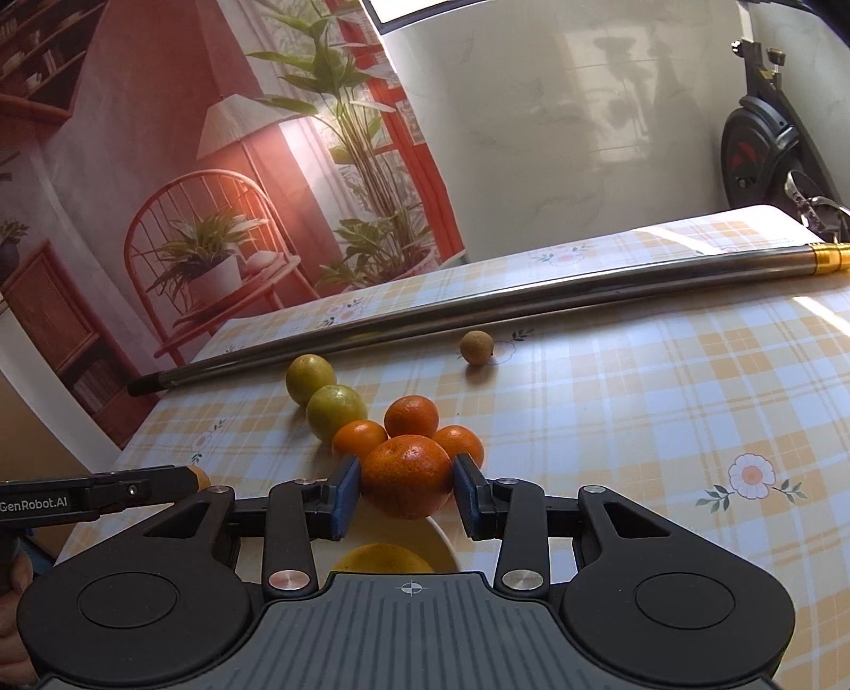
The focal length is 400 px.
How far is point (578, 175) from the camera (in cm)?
114.7
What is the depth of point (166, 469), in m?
0.172
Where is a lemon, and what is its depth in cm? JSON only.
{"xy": [311, 372], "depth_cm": 34.0}
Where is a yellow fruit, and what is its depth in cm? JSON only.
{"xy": [334, 406], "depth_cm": 28.8}
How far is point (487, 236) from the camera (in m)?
1.360
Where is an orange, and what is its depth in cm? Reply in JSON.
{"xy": [405, 477], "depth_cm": 12.9}
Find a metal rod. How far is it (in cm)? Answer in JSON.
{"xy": [612, 286], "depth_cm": 29.3}
